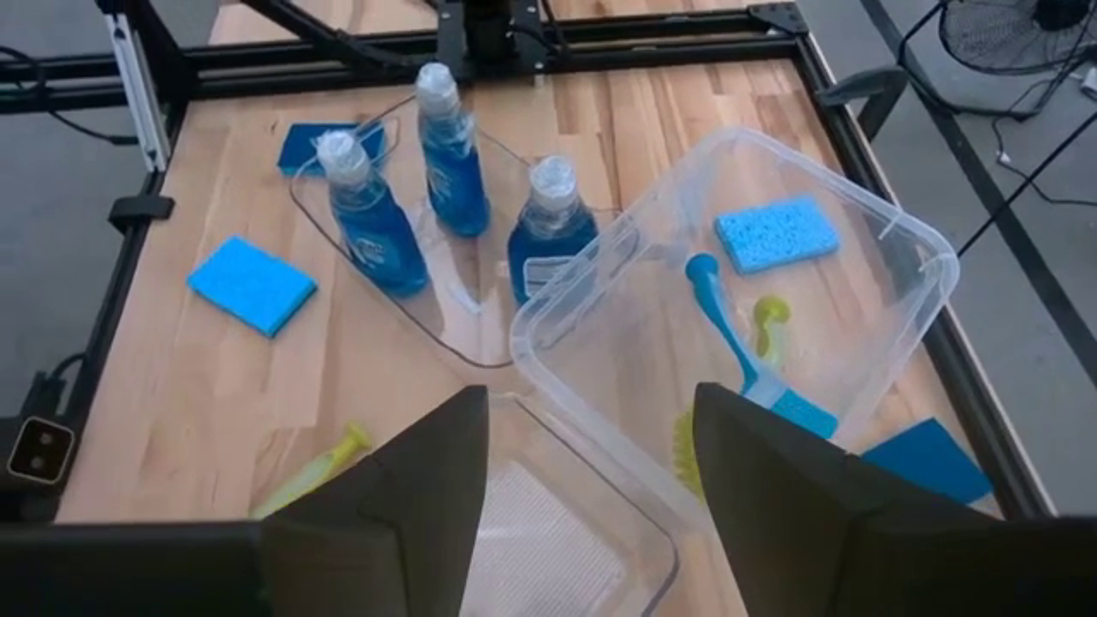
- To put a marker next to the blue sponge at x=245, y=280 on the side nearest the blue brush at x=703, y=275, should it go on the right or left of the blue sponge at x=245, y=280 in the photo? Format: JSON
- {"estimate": "right"}
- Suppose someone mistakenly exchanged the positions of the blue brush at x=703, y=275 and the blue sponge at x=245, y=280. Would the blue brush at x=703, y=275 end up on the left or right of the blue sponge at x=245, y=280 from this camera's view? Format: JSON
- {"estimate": "left"}
